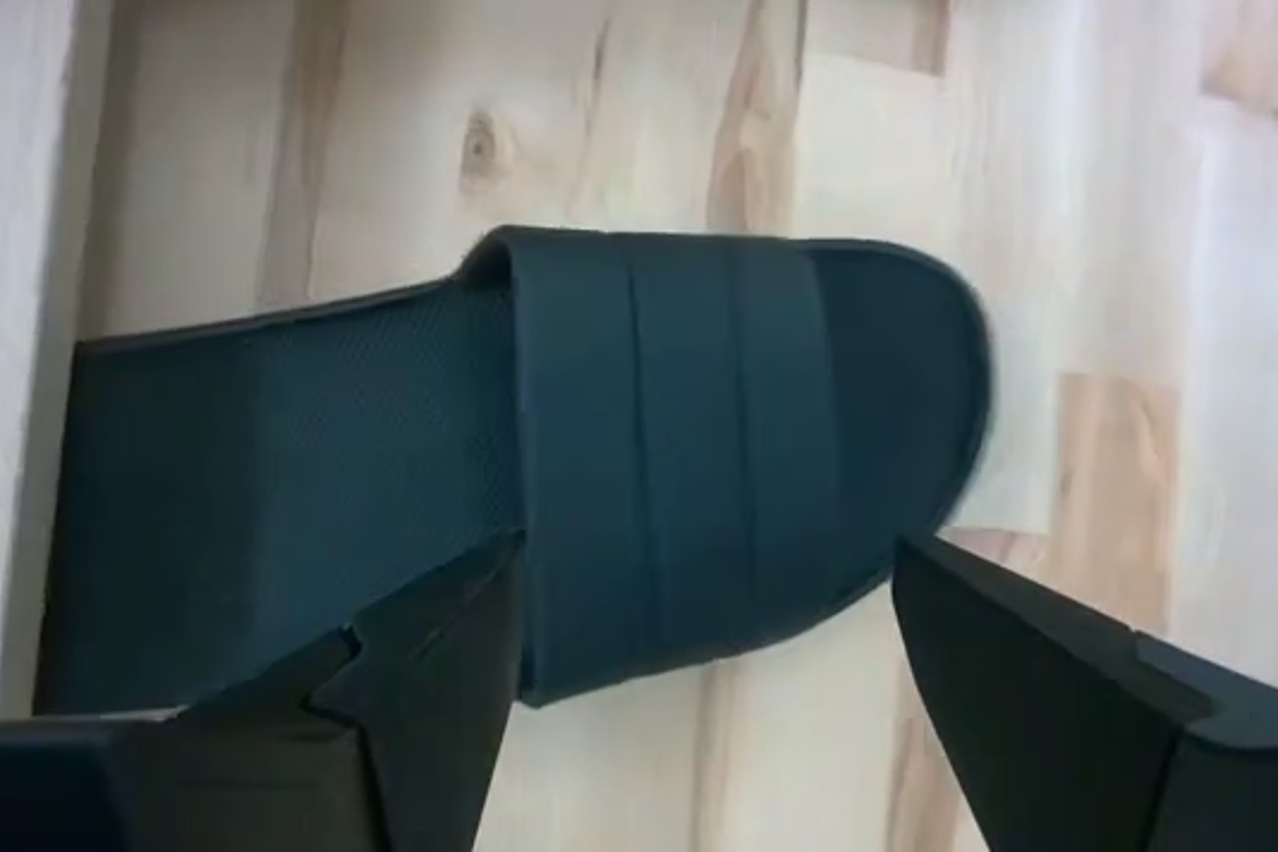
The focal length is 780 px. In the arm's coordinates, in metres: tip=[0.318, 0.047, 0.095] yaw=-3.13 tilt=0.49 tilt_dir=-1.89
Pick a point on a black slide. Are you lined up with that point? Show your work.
Black slide: at (680, 400)
Going straight down, the gripper lands at: (665, 552)
Gap right in the image ≈ 0.003 m
Gap up in the image ≈ 0.028 m
Image right, in the arm's axes = (cos(yaw), sin(yaw)) = (cos(-3.13), sin(-3.13)) = (-1.000, -0.012)
Image up, in the arm's axes = (-sin(yaw), cos(yaw)) = (0.012, -1.000)
Move = gap right * image right + gap up * image up = 0.003 * (-1.000, -0.012) + 0.028 * (0.012, -1.000) = (-0.003, -0.028) m
Target = tip + move = (0.318, 0.047) + (-0.003, -0.028) = (0.315, 0.019) m
Length of the move = sqrt((-0.003)^2 + (-0.028)^2) = 0.028 m
Lined up (within 0.02 m)? 0.028 >= 0.02, so no
